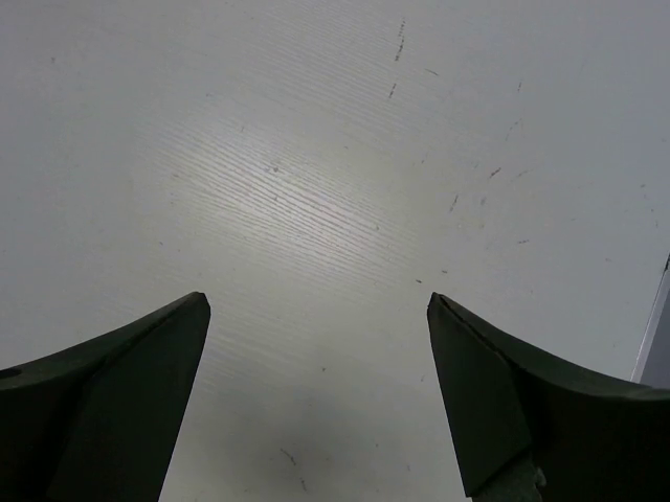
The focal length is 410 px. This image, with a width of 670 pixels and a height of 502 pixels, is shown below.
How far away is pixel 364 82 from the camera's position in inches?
13.07

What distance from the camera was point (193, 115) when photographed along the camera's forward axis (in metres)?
0.315

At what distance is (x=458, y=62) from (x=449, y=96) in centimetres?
3.2

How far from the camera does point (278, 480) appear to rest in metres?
0.296

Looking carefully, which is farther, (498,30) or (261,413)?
(498,30)

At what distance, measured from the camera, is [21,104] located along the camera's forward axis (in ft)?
0.996

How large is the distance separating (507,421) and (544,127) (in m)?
0.330

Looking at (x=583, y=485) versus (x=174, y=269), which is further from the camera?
(x=174, y=269)

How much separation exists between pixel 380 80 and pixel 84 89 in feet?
0.756

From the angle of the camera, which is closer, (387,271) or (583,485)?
(583,485)

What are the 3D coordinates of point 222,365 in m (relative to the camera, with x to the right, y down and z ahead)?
(-0.083, 0.079, 0.300)

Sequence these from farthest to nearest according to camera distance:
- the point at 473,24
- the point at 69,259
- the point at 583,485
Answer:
the point at 473,24
the point at 69,259
the point at 583,485

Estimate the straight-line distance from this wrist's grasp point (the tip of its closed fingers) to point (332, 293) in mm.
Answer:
164

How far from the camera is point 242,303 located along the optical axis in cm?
30.5

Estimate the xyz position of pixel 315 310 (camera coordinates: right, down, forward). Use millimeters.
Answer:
(-15, 40, 310)

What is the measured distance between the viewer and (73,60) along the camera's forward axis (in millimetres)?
311

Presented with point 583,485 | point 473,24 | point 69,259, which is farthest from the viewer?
point 473,24

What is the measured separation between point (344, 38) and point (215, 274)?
0.218 metres

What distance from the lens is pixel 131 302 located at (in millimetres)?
298

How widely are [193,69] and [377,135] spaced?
0.504 feet

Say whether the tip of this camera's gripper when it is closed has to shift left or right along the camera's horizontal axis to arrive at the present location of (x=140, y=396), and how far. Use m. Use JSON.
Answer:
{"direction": "left", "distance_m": 0.041}

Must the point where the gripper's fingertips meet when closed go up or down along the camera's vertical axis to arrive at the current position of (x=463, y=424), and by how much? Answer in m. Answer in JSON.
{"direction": "down", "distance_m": 0.029}

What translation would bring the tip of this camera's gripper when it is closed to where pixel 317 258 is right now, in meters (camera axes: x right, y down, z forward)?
(-0.007, -0.015, 0.165)

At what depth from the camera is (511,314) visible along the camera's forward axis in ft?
1.067

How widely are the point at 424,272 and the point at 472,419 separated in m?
0.222

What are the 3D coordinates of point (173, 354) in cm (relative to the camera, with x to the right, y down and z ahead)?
(-4.7, 2.8, 11.8)

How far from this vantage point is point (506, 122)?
0.341 metres
